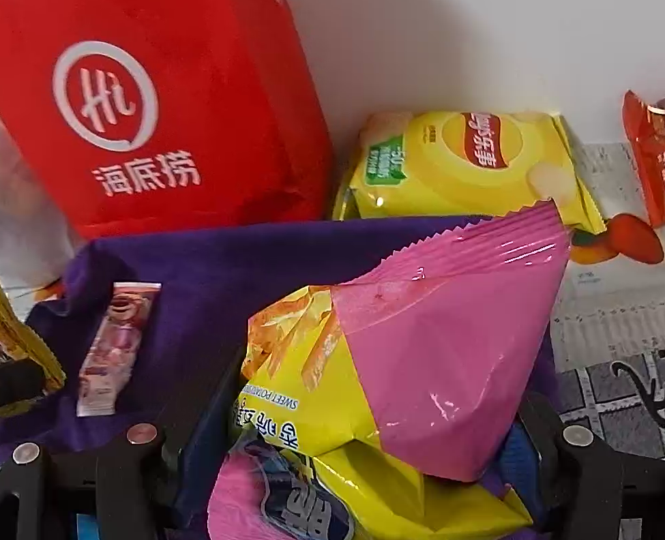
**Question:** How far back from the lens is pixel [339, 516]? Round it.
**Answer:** 0.08 m.

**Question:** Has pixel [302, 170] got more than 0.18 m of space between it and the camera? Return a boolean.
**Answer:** True

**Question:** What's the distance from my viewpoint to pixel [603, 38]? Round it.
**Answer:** 0.25 m.

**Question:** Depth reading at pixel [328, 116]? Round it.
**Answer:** 0.34 m.

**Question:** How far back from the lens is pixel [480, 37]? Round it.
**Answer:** 0.27 m.

